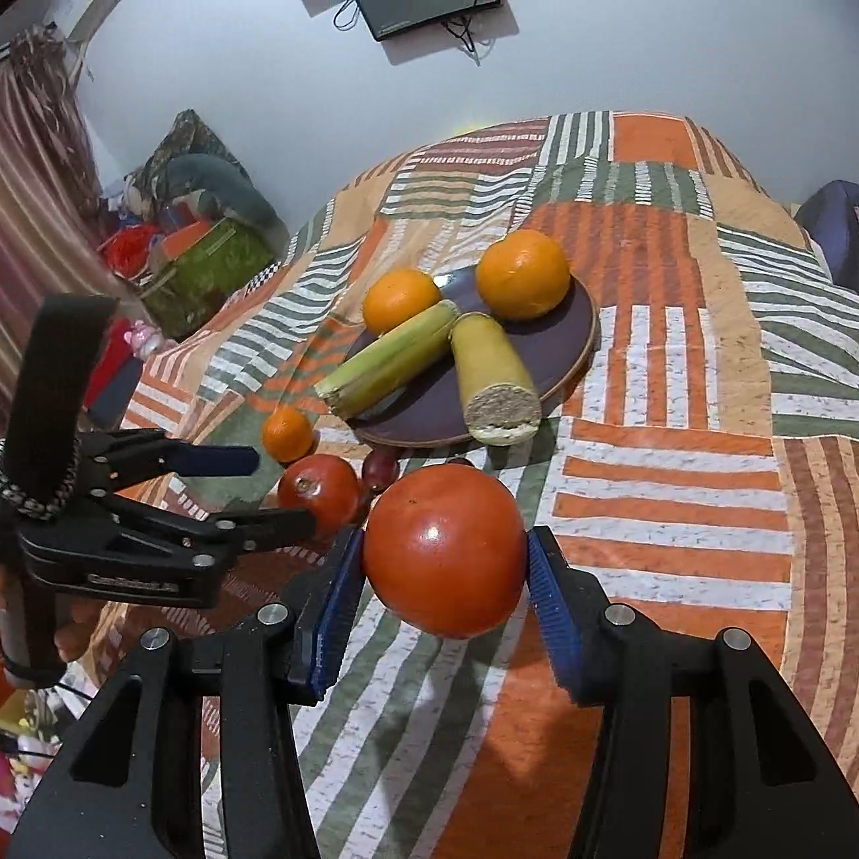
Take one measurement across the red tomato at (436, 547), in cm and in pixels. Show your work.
Physical span ≈ 4.5 cm
Endpoints: (363, 539), (527, 558)
Span in pixels = √((527 − 363)² + (558 − 539)²) = 165 px
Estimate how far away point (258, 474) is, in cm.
28.3
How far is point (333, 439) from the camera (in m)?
0.278
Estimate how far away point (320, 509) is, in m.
0.199
